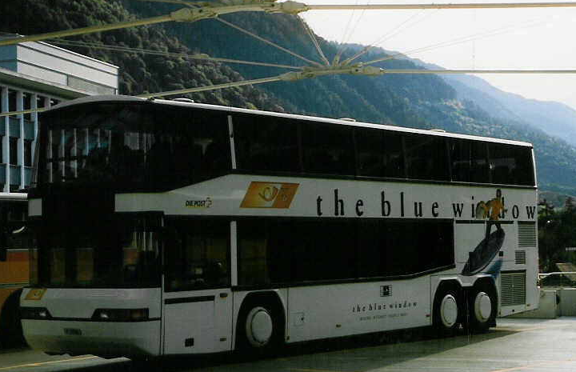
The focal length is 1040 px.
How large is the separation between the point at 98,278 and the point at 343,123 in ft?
15.6

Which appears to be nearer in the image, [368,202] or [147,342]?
[147,342]

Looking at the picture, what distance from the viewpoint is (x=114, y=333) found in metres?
12.2

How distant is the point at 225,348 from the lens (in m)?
13.2

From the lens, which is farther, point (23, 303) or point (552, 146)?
point (552, 146)

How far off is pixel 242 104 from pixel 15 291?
5047 mm

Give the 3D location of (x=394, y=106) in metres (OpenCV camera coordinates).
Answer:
(1.86, -1.39, 18.14)

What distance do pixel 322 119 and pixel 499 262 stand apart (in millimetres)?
5285

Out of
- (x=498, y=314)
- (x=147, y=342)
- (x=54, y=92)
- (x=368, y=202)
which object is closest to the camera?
(x=147, y=342)

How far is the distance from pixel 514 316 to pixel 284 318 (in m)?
10.6

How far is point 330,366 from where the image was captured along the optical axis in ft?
44.1

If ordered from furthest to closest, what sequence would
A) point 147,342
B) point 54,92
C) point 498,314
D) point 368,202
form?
1. point 54,92
2. point 498,314
3. point 368,202
4. point 147,342

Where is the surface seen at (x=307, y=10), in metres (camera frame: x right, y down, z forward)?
(0.27, -2.41, 14.24)

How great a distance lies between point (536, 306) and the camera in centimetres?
1959

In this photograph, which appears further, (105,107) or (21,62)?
(21,62)

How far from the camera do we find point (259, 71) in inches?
742

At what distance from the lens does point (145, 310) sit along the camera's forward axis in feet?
39.9

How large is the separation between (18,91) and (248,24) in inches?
259

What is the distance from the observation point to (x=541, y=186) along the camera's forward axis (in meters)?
18.6

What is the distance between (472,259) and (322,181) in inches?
164

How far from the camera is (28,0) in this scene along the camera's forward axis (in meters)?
14.6

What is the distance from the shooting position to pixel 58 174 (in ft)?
41.9

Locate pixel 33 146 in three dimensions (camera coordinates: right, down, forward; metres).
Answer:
(-3.59, -0.56, 14.57)
